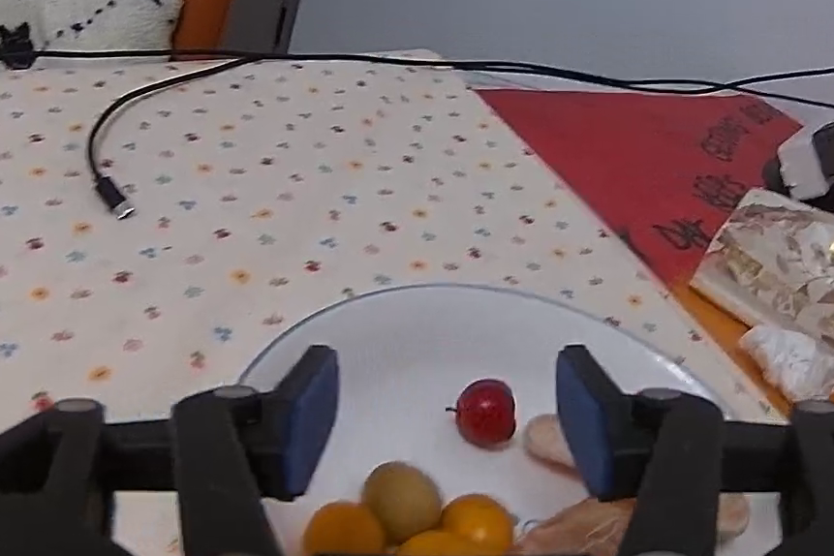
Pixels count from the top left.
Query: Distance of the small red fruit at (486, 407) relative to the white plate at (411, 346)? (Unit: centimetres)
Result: 3.6
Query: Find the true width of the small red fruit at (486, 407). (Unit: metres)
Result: 0.022
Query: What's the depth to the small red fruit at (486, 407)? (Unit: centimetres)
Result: 24.8
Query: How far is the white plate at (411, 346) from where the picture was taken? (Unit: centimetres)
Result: 26.2
